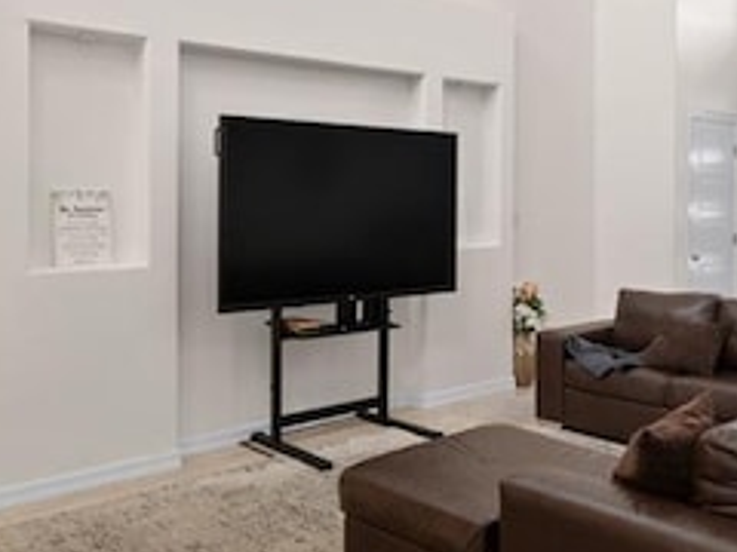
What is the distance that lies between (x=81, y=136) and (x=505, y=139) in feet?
10.1

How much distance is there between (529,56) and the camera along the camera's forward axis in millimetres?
6484

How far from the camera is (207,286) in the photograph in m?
4.80

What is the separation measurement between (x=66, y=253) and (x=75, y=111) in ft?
2.31

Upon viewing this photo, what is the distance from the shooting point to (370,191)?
4.94 m

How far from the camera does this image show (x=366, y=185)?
16.1 ft

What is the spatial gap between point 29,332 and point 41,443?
524 mm

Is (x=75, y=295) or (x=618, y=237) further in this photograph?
(x=618, y=237)

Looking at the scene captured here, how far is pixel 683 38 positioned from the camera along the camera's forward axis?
21.6 ft

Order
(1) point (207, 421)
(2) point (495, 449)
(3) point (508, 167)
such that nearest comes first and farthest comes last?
(2) point (495, 449) < (1) point (207, 421) < (3) point (508, 167)

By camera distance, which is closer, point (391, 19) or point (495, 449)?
point (495, 449)

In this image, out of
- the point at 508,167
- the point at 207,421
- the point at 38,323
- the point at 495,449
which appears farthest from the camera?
the point at 508,167

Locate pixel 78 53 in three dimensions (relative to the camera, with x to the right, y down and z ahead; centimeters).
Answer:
(-146, -113, 419)

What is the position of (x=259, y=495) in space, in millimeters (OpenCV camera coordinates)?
(-512, 1005, 4173)

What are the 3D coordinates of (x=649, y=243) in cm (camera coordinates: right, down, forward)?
(224, -29, 685)

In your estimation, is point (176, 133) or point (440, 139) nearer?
point (176, 133)

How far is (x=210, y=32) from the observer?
4481 millimetres

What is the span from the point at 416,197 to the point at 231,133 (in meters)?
1.34

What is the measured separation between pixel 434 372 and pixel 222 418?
1594 millimetres

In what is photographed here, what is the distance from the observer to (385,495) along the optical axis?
9.91 ft

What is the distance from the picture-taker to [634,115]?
6854 millimetres

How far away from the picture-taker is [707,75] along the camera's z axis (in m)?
6.88

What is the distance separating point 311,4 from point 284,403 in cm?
237
